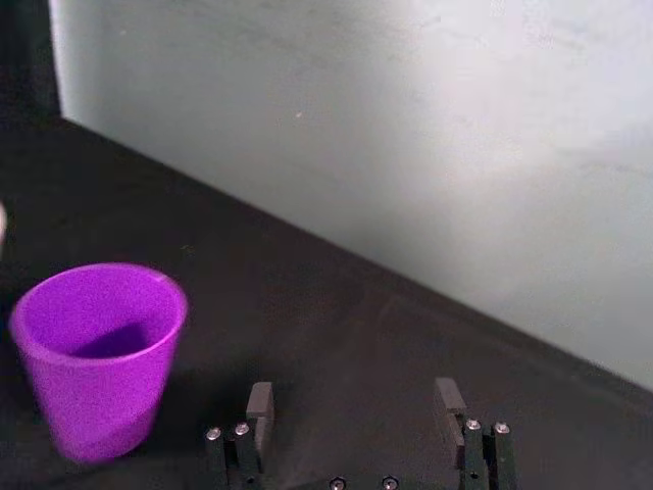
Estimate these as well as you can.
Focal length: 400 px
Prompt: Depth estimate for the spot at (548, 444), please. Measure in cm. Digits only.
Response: 30.8

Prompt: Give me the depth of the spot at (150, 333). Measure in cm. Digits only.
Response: 22.2

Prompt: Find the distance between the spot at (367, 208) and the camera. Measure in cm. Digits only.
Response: 74.5

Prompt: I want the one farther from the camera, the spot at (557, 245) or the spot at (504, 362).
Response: spot at (557, 245)

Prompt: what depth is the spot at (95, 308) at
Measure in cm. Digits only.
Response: 20.9

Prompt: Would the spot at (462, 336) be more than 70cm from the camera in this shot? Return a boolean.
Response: false

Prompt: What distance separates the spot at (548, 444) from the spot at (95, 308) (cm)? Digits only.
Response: 33.2

